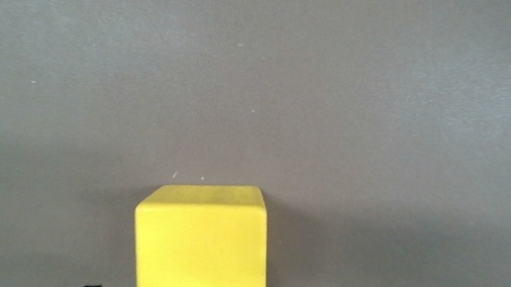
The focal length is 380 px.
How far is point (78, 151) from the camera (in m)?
0.19
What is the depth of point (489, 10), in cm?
18.5
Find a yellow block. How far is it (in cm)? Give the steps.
Position in the image: (201, 234)
Edge pixels: (137, 257), (265, 257)
Size in pixels = 265 - 137 = 128 px
True size ~ 4.9 cm
Depth = focal length * true size / size in pixels = 380 * 4.9 / 128 = 14.5 cm
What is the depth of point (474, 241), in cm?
19.5
